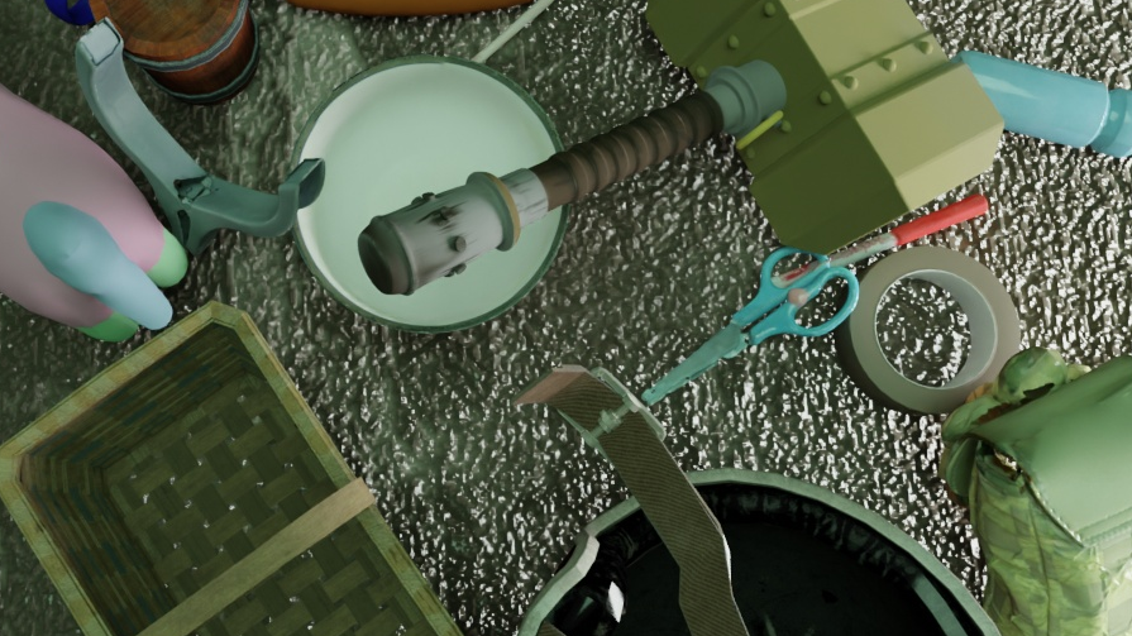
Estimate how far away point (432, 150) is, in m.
0.619
